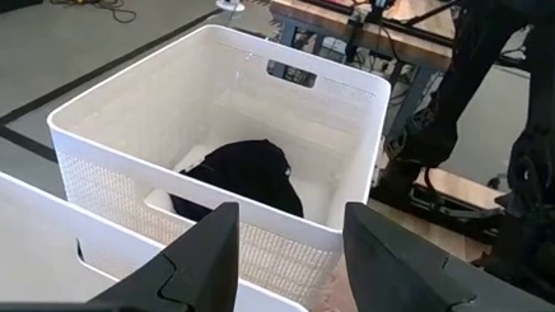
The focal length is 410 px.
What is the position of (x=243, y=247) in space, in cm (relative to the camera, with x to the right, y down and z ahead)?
(-3.0, 8.1, 36.4)

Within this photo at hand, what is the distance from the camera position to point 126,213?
0.404 m

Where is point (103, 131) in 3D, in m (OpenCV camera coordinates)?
(-0.192, -0.027, 0.444)

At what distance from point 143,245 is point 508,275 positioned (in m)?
0.382

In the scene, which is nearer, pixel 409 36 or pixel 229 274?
pixel 229 274

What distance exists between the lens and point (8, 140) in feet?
6.107

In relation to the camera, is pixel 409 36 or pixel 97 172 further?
pixel 409 36

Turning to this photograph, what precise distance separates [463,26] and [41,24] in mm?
3141

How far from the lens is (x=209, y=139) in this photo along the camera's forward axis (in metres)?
0.735

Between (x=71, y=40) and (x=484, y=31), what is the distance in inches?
114.48

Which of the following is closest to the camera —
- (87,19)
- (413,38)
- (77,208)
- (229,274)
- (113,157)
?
(229,274)

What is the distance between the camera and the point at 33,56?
98.98 inches

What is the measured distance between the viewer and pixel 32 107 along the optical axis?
210.1cm

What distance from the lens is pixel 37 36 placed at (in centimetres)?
273.9

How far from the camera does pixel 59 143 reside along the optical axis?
36.3 cm

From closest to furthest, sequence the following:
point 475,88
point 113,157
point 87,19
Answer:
point 113,157 → point 475,88 → point 87,19

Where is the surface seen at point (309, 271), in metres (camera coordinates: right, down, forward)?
(0.027, 0.099, 0.355)

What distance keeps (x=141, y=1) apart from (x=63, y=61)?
4.578 ft

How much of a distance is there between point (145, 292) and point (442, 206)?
74.0 centimetres

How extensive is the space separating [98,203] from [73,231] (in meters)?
0.108

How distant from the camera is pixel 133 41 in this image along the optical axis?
2.998 meters

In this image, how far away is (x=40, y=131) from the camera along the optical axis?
6.448 feet

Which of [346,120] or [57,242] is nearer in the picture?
[57,242]
